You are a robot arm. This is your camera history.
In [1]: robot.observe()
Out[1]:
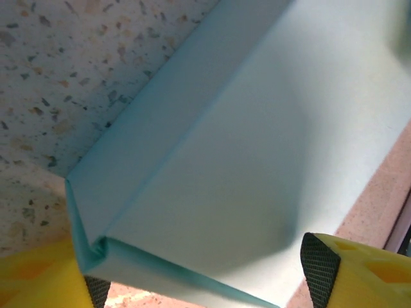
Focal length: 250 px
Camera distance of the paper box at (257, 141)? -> about 72 mm
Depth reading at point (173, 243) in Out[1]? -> about 66 mm
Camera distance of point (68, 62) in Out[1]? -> about 71 mm
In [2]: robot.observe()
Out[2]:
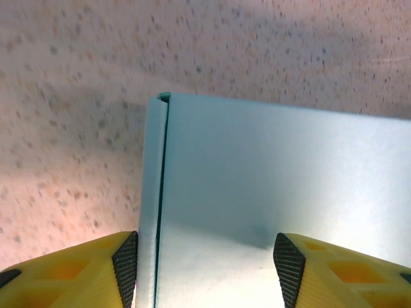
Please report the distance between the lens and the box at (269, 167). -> about 92 mm
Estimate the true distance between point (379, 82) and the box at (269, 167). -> about 211 mm
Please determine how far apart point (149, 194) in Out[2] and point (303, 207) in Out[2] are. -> about 59 mm
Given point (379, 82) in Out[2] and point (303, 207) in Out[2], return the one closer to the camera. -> point (303, 207) in Out[2]
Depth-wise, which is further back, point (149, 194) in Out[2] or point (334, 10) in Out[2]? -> point (334, 10) in Out[2]
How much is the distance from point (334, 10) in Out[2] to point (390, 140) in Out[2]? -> about 141 mm
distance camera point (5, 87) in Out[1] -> about 65 mm
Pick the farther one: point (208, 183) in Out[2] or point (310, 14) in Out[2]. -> point (310, 14) in Out[2]
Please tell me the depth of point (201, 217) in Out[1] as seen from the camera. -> about 69 mm
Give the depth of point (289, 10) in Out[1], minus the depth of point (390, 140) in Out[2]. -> -36 mm
